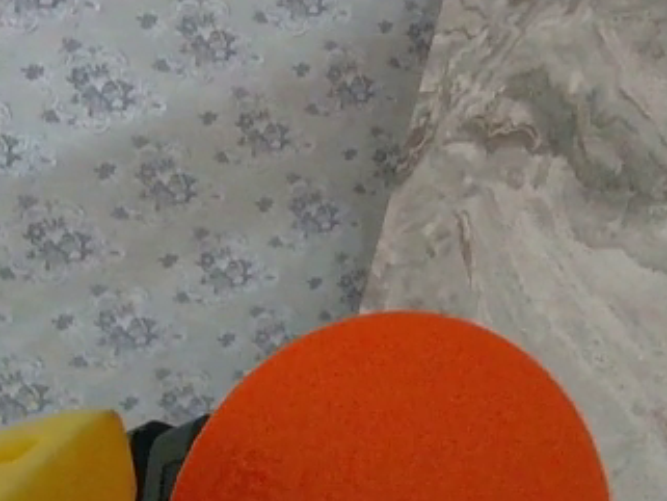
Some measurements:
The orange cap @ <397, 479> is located 0.3 inches from the end effector's fingertips.
